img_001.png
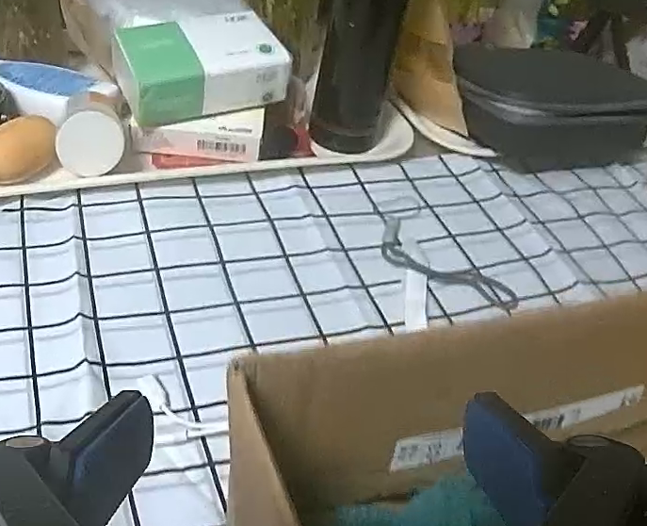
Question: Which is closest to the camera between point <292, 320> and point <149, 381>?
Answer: point <149, 381>

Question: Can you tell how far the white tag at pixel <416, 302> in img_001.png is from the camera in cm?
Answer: 49.0 cm

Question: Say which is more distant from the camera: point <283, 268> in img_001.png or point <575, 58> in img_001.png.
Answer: point <575, 58> in img_001.png

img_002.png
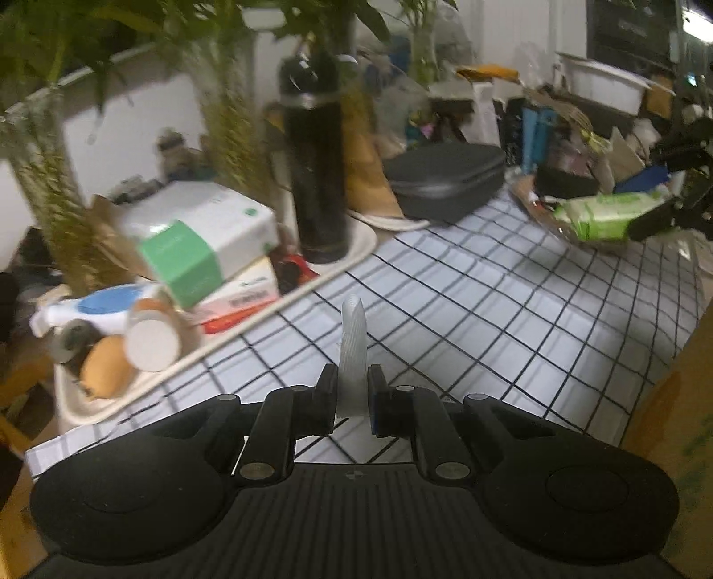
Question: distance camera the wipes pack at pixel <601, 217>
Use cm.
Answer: 18.9 cm

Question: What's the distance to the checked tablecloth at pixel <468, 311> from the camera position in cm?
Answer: 32.4 cm

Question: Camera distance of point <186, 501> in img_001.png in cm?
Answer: 34.2 cm

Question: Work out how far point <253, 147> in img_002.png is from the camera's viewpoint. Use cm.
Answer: 40.0 cm

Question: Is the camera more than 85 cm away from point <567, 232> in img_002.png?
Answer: no

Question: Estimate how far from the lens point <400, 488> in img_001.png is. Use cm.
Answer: 26.4 cm

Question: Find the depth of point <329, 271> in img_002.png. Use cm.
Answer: 36.8 cm

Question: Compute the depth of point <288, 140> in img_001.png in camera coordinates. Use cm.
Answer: 59.2 cm

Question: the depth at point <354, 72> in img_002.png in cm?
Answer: 28.6 cm

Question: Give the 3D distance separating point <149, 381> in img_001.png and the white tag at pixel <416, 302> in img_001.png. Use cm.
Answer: 19.6 cm

